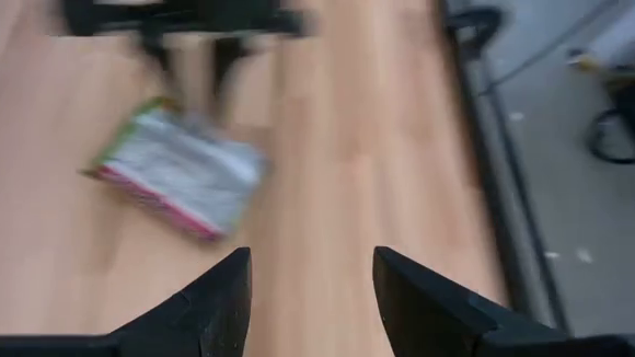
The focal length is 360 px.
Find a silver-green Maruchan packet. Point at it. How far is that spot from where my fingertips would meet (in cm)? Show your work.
Where the fingertips would meet: at (317, 259), depth ≈ 10.9 cm
Silver-green Maruchan packet: at (189, 171), depth ≈ 31.8 cm
Ahead = object depth - fingertip depth = 31.8 - 10.9 = 20.9 cm
Right of the fingertips ≈ -9.3 cm
Down from the fingertips ≈ -4.3 cm
Distance = √(ahead² + right² + down²) = √(20.9² + (-9.3)² + (-4.3)²) = 23.3 cm
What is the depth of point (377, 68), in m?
0.465
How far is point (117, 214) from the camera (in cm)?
31.8
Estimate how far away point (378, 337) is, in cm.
32.6
